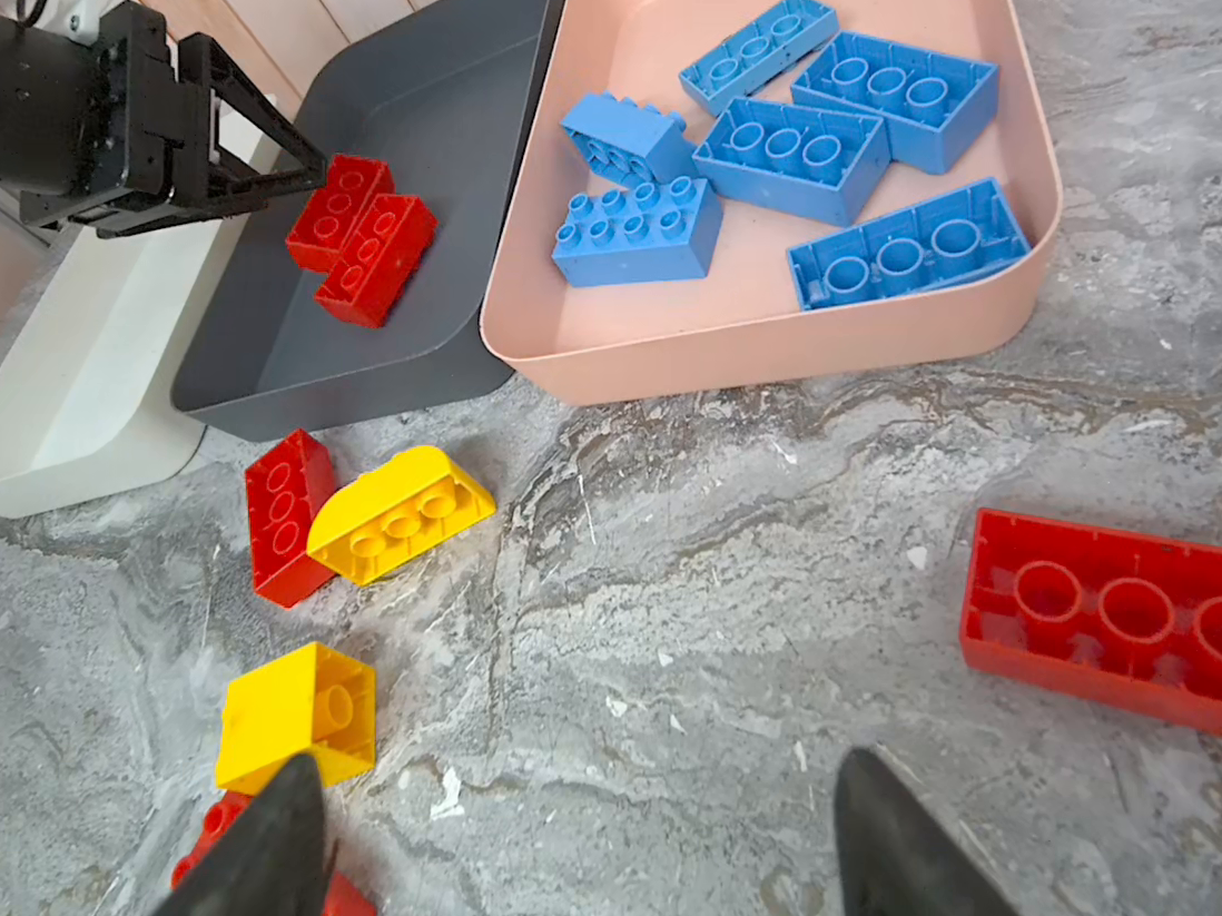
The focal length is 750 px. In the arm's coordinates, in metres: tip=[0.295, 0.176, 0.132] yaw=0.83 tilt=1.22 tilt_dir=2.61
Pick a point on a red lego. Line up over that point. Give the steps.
Red lego: pixel (1155, 630)
Spot straight below the gripper: (810, 898)
Error right in the image ~ 0.086 m
Error up in the image ~ 0.039 m
Image right, in the arm's axes = (cos(yaw), sin(yaw)) = (cos(0.83), sin(0.83)) = (0.675, 0.738)
Image up, in the arm's axes = (-sin(yaw), cos(yaw)) = (-0.738, 0.675)
Move = error right * image right + error up * image up = 0.086 * (0.675, 0.738) + 0.039 * (-0.738, 0.675) = (0.029, 0.090) m
Target = tip + move = (0.295, 0.176) + (0.029, 0.090) = (0.324, 0.266) m
Length of the move = sqrt(0.029**2 + 0.090**2) = 0.095 m
Lined up before moving (within 0.02 m)? 0.095 >= 0.02, so no
